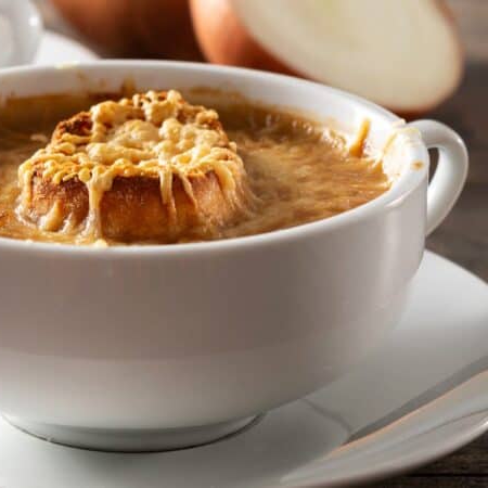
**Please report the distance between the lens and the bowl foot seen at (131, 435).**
38.6 cm

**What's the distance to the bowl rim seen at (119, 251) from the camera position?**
35.5 cm

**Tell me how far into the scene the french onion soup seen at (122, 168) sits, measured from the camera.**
40.3 cm

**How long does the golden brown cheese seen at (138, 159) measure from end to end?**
4.7 cm

